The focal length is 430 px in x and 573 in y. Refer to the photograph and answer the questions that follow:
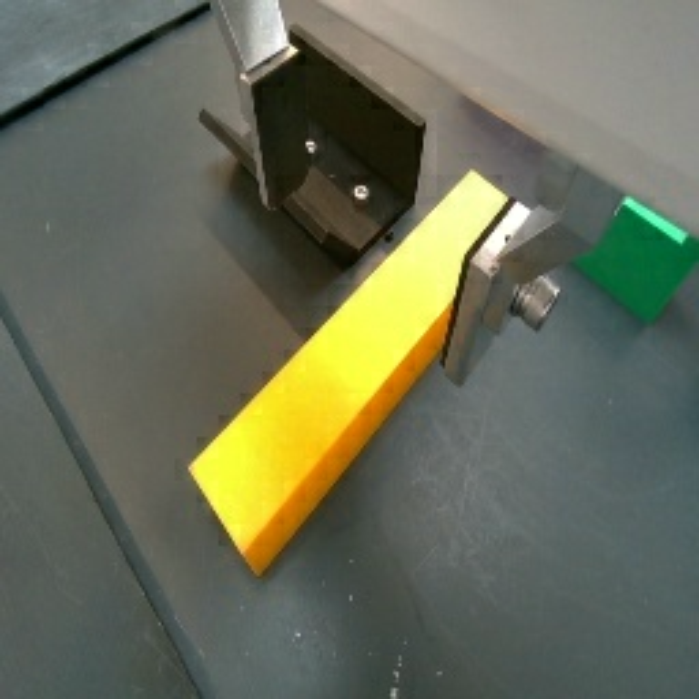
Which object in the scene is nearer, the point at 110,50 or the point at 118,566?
the point at 118,566

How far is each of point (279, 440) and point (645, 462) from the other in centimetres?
18.6

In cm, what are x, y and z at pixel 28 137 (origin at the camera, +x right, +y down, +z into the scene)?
(-24.3, -12.3, 32.7)

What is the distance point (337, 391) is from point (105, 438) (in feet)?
0.422

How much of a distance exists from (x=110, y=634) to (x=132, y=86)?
32.3cm

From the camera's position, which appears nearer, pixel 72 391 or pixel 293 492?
pixel 293 492

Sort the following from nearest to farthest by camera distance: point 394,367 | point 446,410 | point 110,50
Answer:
point 394,367 → point 446,410 → point 110,50

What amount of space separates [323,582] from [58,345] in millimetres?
186

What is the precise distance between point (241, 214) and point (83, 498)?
0.162m

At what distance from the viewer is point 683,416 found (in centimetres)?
22.7

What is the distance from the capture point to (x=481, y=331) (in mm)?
125

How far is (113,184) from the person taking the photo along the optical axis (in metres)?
0.305

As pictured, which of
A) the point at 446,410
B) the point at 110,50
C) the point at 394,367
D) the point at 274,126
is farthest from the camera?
the point at 110,50

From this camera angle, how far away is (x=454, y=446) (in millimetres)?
221

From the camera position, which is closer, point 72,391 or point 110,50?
point 72,391

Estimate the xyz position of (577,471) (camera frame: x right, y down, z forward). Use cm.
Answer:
(12.0, 4.6, 21.5)

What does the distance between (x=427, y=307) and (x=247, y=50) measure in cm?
11.7

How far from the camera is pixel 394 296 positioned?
214mm

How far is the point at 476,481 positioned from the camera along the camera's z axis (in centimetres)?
21.3

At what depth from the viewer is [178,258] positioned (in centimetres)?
27.5

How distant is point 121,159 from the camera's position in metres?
0.315

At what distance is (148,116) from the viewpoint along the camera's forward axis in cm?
33.7

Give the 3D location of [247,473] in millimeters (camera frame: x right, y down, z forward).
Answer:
(-39, 39, 177)
